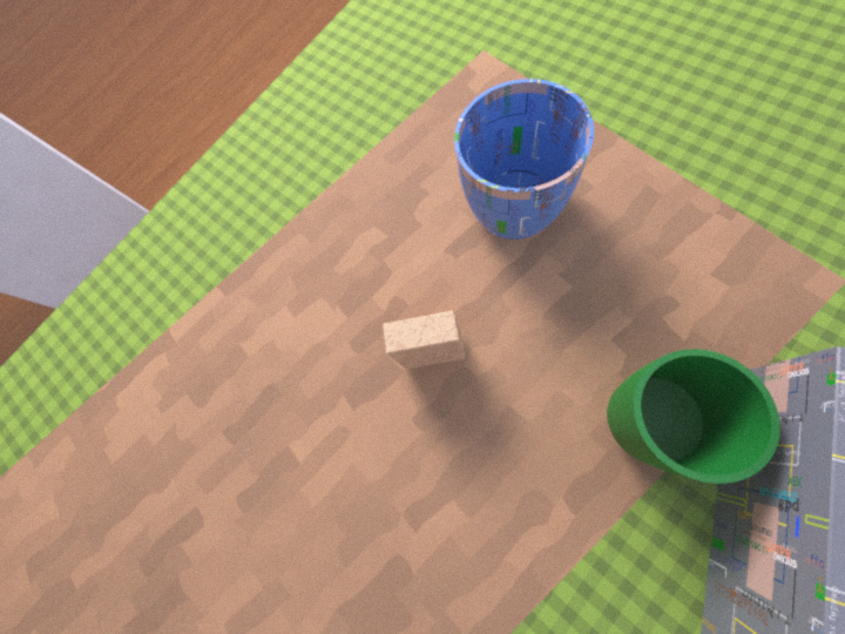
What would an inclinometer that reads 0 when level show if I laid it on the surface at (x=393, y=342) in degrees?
0°
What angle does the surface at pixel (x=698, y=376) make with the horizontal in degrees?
87°
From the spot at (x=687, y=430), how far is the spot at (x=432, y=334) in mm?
180 millimetres
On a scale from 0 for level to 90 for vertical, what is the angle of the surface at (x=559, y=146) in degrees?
83°
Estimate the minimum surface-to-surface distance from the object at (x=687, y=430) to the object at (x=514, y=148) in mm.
117 millimetres
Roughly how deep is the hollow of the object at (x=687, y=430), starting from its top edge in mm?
62 millimetres
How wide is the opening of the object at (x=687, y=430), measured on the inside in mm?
61 millimetres
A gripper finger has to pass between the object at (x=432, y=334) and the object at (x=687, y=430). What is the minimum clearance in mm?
102 millimetres
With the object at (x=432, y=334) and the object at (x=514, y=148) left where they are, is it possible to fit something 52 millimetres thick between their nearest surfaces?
Yes
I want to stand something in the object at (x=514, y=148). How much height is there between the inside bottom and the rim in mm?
83 millimetres
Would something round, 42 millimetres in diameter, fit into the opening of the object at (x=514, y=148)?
Yes
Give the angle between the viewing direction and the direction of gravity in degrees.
19°
